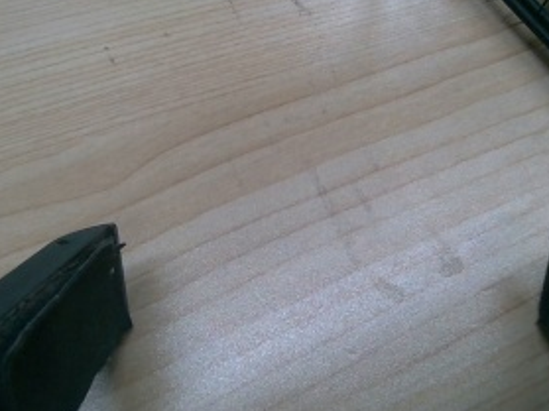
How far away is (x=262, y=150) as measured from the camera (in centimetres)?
12.0

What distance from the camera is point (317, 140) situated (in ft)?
0.396

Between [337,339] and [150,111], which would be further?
[150,111]

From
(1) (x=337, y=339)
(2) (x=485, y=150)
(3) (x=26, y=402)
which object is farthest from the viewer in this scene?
(2) (x=485, y=150)

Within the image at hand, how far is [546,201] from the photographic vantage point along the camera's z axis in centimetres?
10.9

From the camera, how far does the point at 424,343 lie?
94 millimetres

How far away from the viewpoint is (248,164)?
0.386 ft

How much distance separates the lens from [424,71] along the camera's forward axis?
0.131 metres

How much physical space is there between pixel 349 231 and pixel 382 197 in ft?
0.044

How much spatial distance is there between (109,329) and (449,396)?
0.234 ft

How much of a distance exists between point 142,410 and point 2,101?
101mm

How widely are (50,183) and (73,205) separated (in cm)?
1.0

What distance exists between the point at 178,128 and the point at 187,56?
0.094ft

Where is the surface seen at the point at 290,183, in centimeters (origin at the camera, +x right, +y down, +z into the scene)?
(0.4, -0.6, 11.5)

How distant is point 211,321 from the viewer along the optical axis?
0.323 feet

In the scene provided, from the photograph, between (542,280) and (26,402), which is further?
(542,280)

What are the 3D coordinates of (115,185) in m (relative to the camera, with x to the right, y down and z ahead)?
(-0.043, -0.005, 0.116)

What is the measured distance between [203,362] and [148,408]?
14mm

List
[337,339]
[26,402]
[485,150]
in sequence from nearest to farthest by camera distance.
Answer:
[26,402] < [337,339] < [485,150]

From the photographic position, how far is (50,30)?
14.5 centimetres

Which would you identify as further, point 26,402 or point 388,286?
point 388,286

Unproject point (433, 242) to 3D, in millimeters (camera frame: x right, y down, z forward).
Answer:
(40, 9, 105)

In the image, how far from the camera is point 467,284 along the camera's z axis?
0.328 feet
